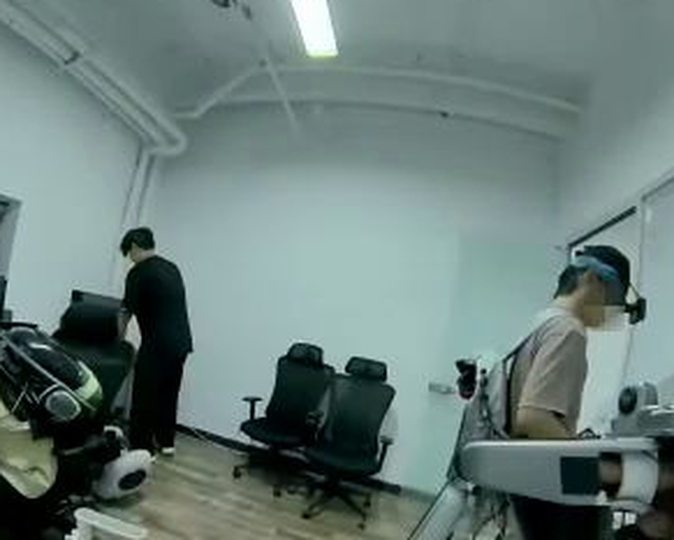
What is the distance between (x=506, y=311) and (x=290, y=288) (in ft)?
5.935

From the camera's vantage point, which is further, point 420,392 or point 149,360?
point 420,392

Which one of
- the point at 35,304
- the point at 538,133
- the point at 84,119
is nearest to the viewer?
the point at 35,304

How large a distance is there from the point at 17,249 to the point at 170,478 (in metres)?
1.989

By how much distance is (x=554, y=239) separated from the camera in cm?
295.7

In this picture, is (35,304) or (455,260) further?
(455,260)

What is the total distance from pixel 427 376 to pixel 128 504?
238.4 centimetres

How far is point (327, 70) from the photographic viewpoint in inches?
121.28

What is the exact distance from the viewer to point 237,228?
325.9cm

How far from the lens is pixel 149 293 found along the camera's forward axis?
2184mm

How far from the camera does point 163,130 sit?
10.124 ft

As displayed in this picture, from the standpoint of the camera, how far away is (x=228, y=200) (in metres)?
3.342

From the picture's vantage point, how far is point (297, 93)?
10.892 ft

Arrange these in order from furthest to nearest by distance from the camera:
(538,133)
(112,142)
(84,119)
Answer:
(538,133) → (112,142) → (84,119)

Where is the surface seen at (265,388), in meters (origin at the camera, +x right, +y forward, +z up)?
(-0.619, 2.872, -1.007)

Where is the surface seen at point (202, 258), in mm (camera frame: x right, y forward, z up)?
(-1243, 3216, 152)

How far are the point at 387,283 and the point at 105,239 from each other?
251.2 centimetres

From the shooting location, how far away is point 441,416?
265.8 cm

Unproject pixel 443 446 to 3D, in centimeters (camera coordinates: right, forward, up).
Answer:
(91.9, 258.6, -137.6)

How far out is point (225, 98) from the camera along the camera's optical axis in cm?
344.7

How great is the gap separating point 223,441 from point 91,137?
2900 mm

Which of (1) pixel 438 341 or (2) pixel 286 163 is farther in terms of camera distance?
(2) pixel 286 163

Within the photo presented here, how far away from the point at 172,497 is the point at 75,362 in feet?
4.198
